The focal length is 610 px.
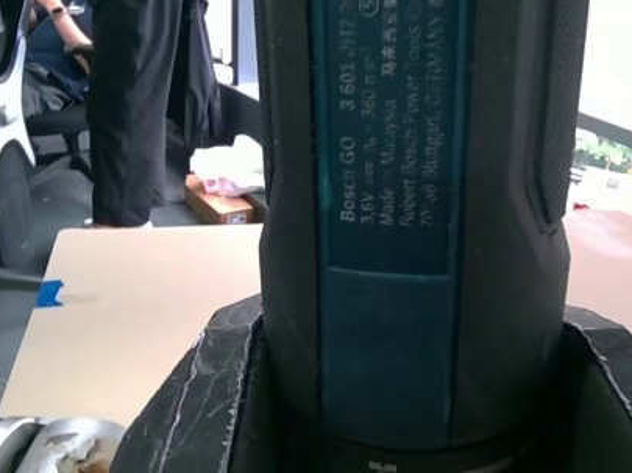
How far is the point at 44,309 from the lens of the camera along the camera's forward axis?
1.517 feet

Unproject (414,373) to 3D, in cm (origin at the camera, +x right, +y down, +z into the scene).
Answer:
(1.1, 1.5, 6.5)

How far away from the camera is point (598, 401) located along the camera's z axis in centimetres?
6.4

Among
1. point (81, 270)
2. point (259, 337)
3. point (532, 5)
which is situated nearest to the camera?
point (532, 5)

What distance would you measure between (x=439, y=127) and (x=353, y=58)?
1.1cm

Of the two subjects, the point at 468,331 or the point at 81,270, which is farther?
the point at 81,270

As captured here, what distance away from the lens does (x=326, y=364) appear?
0.067 meters

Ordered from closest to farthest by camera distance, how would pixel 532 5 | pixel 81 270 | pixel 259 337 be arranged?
pixel 532 5 → pixel 259 337 → pixel 81 270

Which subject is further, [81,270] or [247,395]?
[81,270]

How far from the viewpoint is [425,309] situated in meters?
0.062

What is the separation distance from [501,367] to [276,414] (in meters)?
0.029

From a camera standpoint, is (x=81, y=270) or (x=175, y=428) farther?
(x=81, y=270)

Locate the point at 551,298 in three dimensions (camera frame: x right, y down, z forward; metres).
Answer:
(0.026, 0.007, 0.066)

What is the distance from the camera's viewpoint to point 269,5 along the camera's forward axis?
0.202 feet

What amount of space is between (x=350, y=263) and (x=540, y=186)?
21mm

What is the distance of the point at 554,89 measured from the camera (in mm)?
59

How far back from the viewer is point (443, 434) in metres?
0.067

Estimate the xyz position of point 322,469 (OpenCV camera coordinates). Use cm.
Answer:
(0.1, 2.8, 7.3)

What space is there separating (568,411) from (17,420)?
0.208 meters

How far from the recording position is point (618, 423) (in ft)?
0.195

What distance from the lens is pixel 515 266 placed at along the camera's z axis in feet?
0.201

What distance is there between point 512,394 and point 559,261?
1.6 centimetres
